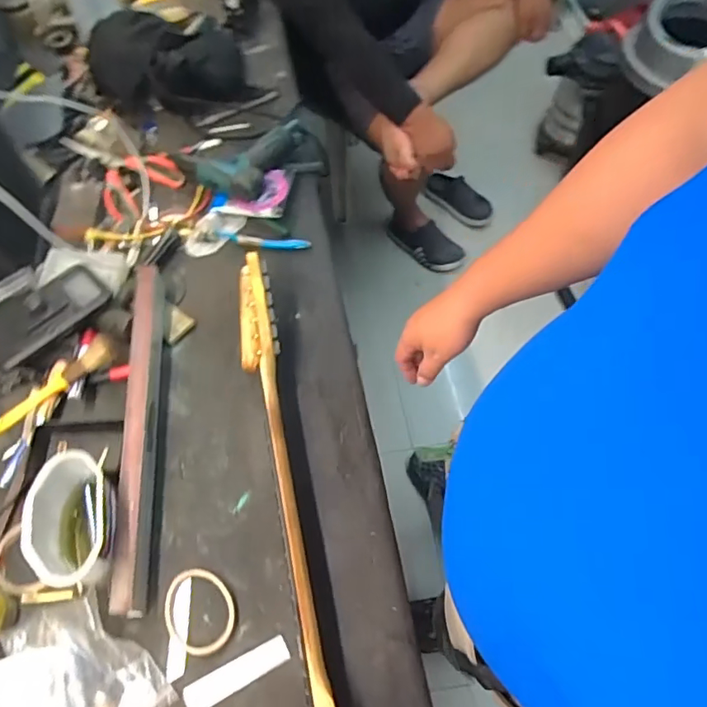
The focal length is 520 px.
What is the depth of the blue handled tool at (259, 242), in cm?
85.4
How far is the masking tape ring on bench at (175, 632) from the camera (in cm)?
59.7
